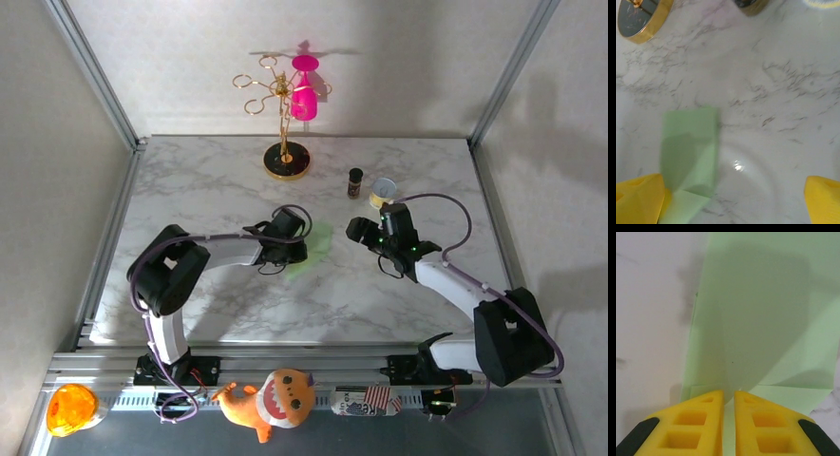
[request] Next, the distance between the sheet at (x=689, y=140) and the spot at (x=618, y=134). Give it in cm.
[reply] Around 19 centimeters
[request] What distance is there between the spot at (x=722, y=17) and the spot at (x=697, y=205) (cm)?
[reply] Around 24 centimeters
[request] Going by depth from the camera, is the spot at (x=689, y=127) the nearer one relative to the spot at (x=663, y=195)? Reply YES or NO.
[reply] NO
